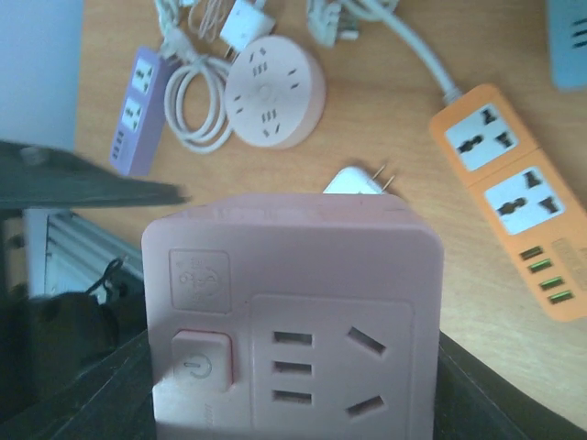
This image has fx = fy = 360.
Of the point at (120, 68) and the pink socket cube near (294, 312), the one nearer the lens is the pink socket cube near (294, 312).
The z-distance from the camera to the point at (280, 207) is 0.089 meters.
Of the point at (530, 340) and the point at (147, 71), the more remote from the camera is the point at (147, 71).
From the camera's viewpoint, the farther of the point at (505, 346) and the point at (108, 14) is the point at (108, 14).
The point at (346, 69) lies at roughly 0.319 meters from the camera.
The point at (108, 14) and the pink socket cube near (294, 312) are 0.593 meters apart.
